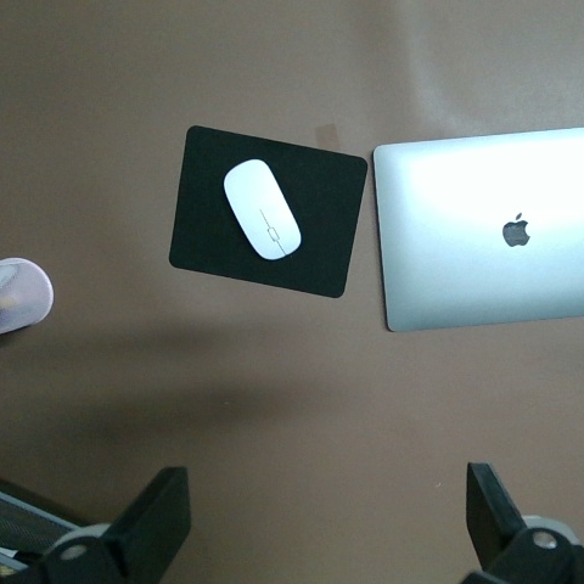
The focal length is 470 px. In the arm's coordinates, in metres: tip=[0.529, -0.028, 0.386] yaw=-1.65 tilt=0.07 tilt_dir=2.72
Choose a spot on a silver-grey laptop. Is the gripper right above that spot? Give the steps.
Silver-grey laptop: pixel (511, 228)
Where the gripper would land: (359, 298)
Error right in the picture ≈ 0.172 m
Error up in the picture ≈ 0.079 m
Picture right, in the arm's axes = (cos(yaw), sin(yaw)) = (cos(-1.65), sin(-1.65)) = (-0.079, -0.997)
Picture up, in the arm's axes = (-sin(yaw), cos(yaw)) = (0.997, -0.079)
Move = error right × picture right + error up × picture up = 0.172 × (-0.079, -0.997) + 0.079 × (0.997, -0.079) = (0.065, -0.178) m
New position = tip + move = (0.529, -0.028) + (0.065, -0.178) = (0.594, -0.206) m
Length of the move = √(0.065² + (-0.178)²) = 0.189 m
Lined up (within 0.02 m)? 0.189 ≥ 0.02, so no
